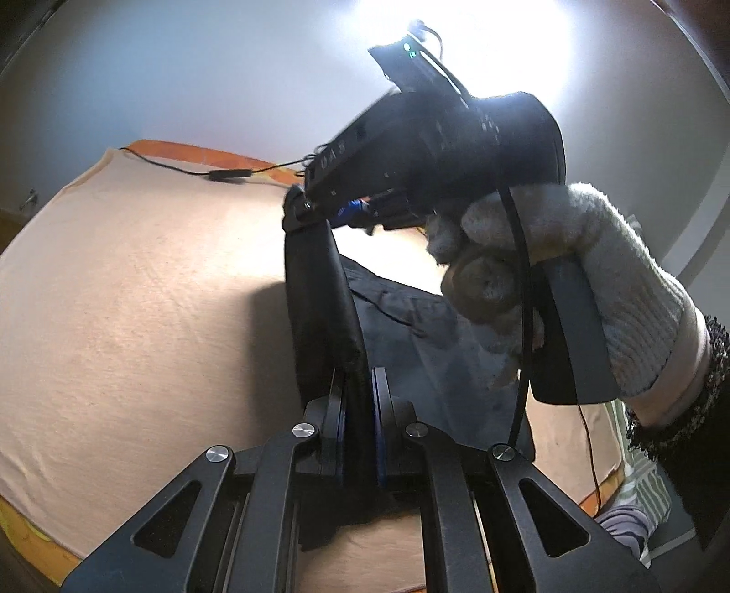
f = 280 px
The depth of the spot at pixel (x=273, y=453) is 65 mm.
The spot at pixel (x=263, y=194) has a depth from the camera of 352 mm.
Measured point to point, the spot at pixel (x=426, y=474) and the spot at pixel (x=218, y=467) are 54 mm apart.
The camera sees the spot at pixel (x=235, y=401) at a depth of 172 mm.
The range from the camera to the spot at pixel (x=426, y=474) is 59 mm.
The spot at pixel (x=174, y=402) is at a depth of 149 mm.
